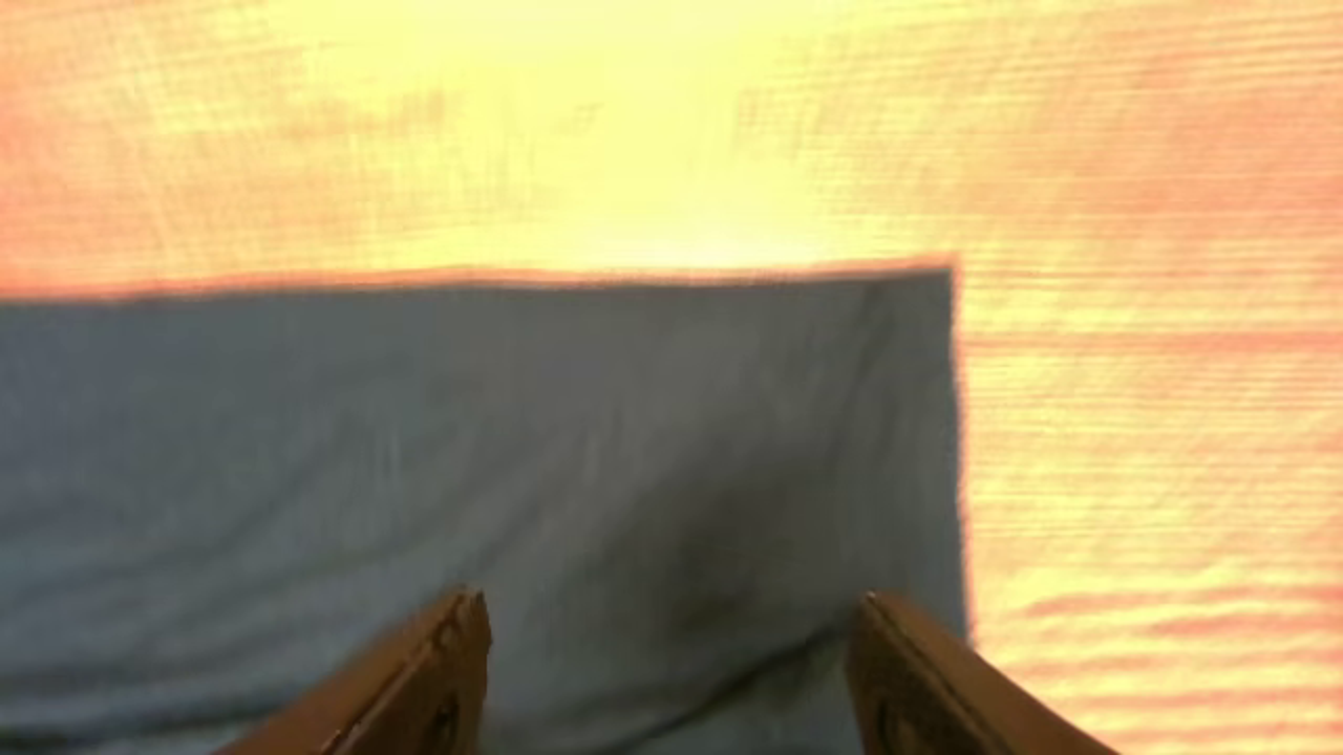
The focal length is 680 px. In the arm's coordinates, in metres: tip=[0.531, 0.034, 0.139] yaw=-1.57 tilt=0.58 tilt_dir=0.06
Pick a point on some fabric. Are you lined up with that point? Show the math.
Fabric: pixel (655, 458)
Spot straight below the gripper: (683, 538)
Offset right in the image ≈ -0.009 m
Offset up in the image ≈ 0.028 m
Image right, in the arm's axes = (cos(yaw), sin(yaw)) = (cos(-1.57), sin(-1.57)) = (0.001, -1.000)
Image up, in the arm's axes = (-sin(yaw), cos(yaw)) = (1.000, 0.001)
Move = offset right * image right + offset up * image up = -0.009 * (0.001, -1.000) + 0.028 * (1.000, 0.001) = (0.028, 0.009) m
New position = tip + move = (0.531, 0.034) + (0.028, 0.009) = (0.559, 0.043) m
Length of the move = sqrt(0.028^2 + 0.009^2) = 0.029 m
Lined up (within 0.02 m)? 0.029 >= 0.02, so no
